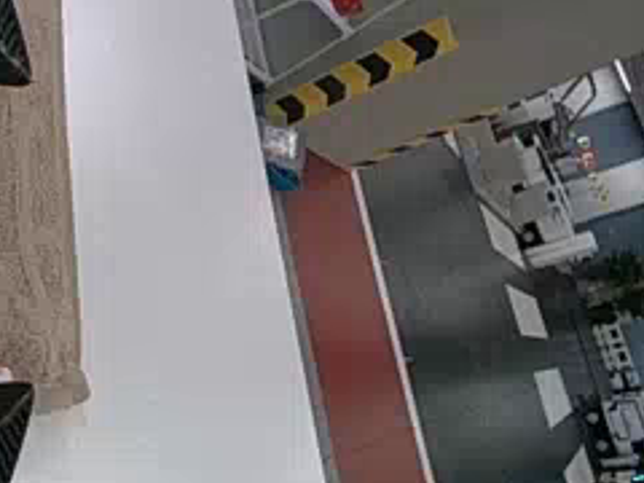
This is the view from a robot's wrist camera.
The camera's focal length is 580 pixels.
pixel <476, 248> camera distance: 5.7 metres
pixel <613, 100> depth (from camera): 14.1 metres
measured depth of pixel <178, 14>: 0.4 metres
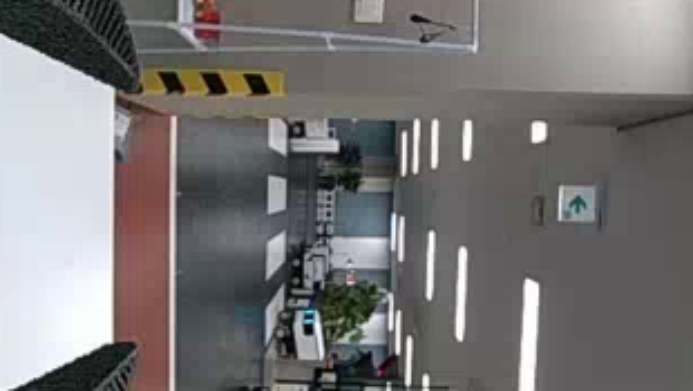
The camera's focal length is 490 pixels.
pixel <439, 175> camera distance: 8.5 metres
pixel <298, 132> depth (from camera): 9.5 metres
measured depth of pixel <651, 137>: 2.6 metres
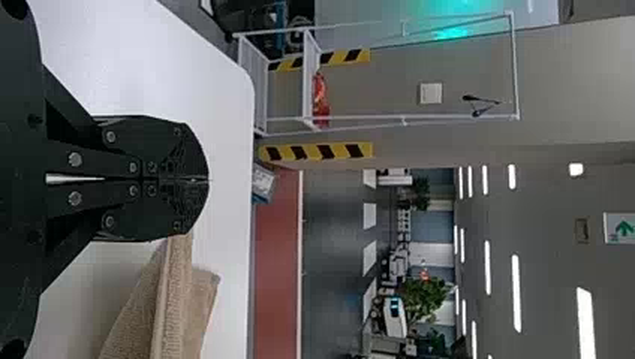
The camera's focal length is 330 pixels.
pixel <387, 159> camera distance: 2.2 metres
pixel <325, 305> depth (from camera): 4.0 metres
measured depth of pixel <262, 141>: 2.3 metres
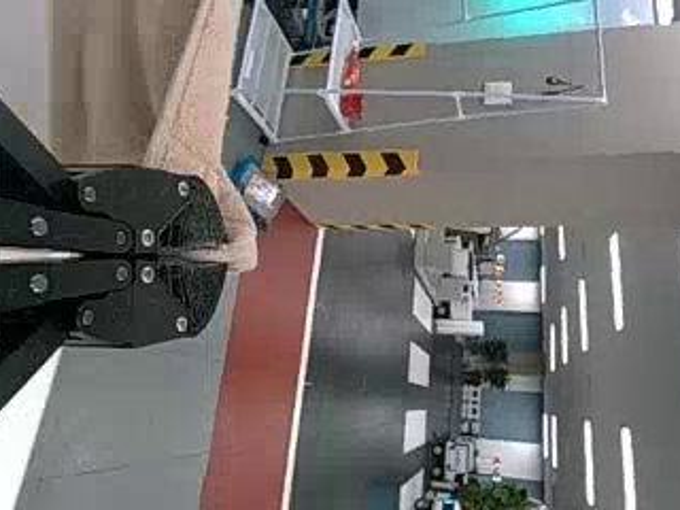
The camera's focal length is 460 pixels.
pixel <277, 313> camera distance: 2.7 metres
pixel <398, 32> depth (from camera): 2.4 metres
measured depth of pixel <542, 45>: 2.1 metres
